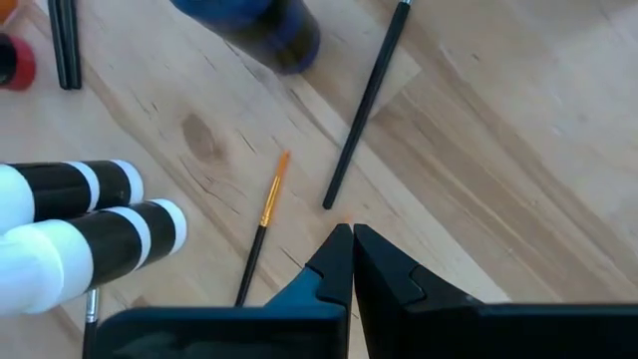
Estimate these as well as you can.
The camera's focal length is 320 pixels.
The spot at pixel (558, 22) vs the spot at pixel (127, 182): is the first one farther from the camera?
A) No
B) Yes
A) No
How far into the scene is the spot at pixel (79, 125), counting from the camera?
A) 0.352 metres
B) 0.196 metres
B) 0.196 metres
Using depth, how far is the spot at pixel (79, 125) from the spot at pixel (22, 326)?
A) 0.287 metres
B) 0.147 metres
B) 0.147 metres
Can you tell if the spot at pixel (22, 326) is more than 0.5 metres away from the camera?
A) No
B) Yes
A) No
